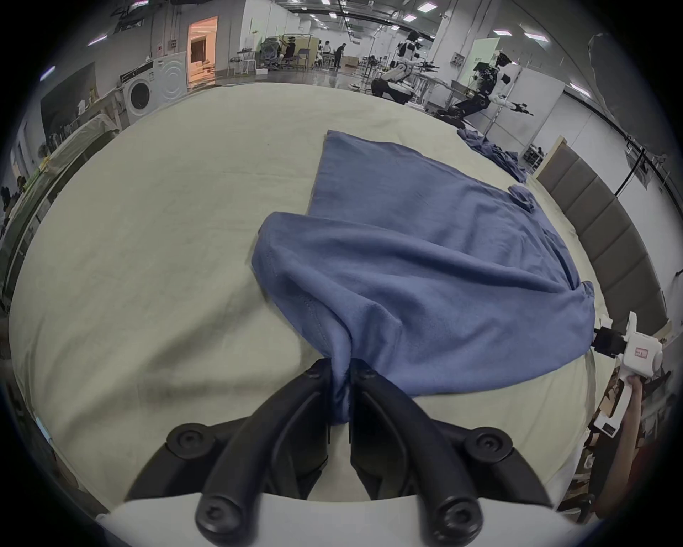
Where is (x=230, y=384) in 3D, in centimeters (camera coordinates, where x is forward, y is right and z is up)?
(9.2, -6.3, -6.2)

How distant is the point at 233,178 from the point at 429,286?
21.7cm

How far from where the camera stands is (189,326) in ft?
0.329

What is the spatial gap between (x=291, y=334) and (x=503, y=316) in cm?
19.0

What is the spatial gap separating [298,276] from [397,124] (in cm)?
49.9

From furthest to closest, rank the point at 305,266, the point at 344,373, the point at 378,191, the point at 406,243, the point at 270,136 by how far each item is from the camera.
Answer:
the point at 270,136 → the point at 378,191 → the point at 406,243 → the point at 305,266 → the point at 344,373

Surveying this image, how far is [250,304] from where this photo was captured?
11.9cm

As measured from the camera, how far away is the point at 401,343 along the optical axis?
0.125m

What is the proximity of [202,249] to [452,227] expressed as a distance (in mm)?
241

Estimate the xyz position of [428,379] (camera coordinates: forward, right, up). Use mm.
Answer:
(115, 58, -69)

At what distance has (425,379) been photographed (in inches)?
4.49

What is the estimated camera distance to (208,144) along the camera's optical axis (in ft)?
0.705

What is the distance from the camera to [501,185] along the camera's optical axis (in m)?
0.370

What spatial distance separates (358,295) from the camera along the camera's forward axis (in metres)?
0.134

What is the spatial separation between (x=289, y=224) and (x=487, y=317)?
7.31 inches

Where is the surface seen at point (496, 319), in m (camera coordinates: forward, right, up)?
(0.148, 0.142, -0.042)

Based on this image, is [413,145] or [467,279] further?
[413,145]

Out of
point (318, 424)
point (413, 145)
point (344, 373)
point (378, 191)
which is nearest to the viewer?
point (318, 424)

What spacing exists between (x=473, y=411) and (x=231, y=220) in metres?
0.246

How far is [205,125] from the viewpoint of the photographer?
255mm

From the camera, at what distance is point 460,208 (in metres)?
0.223

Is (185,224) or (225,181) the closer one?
(185,224)

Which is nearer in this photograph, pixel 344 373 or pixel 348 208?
pixel 344 373
